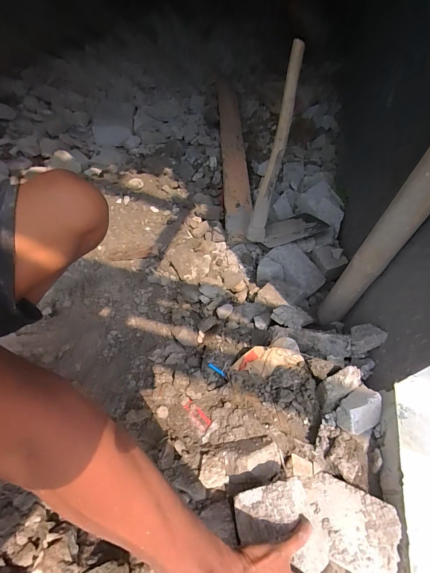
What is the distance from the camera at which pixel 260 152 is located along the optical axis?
1637 millimetres

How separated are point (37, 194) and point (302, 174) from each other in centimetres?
129.3

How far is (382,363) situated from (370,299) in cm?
19.9

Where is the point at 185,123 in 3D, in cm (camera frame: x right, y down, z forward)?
(-16.5, -91.6, 163.4)

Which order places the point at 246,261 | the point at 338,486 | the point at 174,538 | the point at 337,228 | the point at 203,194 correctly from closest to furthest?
the point at 174,538 → the point at 338,486 → the point at 246,261 → the point at 337,228 → the point at 203,194

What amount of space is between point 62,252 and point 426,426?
25.37 inches

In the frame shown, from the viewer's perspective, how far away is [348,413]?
0.520 metres

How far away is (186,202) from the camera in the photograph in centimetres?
119.8

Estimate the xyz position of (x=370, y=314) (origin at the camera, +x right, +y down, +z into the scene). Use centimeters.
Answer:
(39.0, 7.0, 73.1)

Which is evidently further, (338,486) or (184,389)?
(184,389)

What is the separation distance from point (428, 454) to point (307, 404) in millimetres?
199

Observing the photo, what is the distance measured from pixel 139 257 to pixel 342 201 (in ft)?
2.890

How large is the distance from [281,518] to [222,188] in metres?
1.193

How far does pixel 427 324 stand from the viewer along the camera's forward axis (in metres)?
0.501

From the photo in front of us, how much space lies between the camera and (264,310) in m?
0.787

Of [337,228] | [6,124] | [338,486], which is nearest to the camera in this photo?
[338,486]

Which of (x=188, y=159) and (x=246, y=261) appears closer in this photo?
(x=246, y=261)

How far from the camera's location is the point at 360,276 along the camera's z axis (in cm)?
71.8

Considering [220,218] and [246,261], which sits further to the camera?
[220,218]

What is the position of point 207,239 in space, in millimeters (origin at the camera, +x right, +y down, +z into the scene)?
(-28, -174, 1072)

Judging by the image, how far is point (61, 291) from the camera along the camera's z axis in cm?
78.8

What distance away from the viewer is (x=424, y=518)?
1.416ft

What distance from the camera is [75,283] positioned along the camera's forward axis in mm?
840
